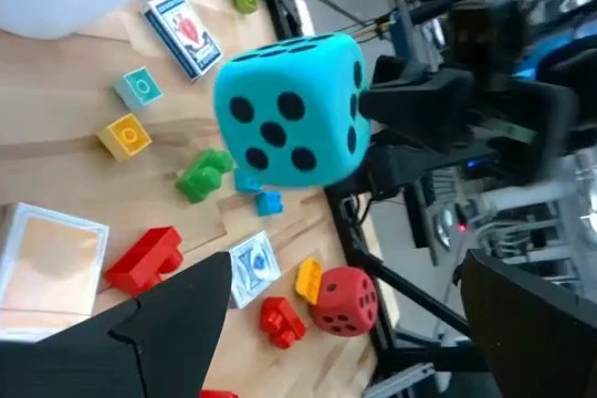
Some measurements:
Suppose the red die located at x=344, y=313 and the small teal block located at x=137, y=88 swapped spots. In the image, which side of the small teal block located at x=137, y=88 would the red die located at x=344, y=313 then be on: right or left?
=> left
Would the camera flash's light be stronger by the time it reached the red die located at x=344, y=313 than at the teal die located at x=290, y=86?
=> no
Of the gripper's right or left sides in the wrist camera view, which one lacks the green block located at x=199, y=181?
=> right
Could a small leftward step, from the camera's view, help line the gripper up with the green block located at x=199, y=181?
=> yes
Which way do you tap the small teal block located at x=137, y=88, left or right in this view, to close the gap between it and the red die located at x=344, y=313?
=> right
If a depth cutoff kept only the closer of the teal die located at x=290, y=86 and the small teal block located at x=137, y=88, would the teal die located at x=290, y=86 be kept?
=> yes
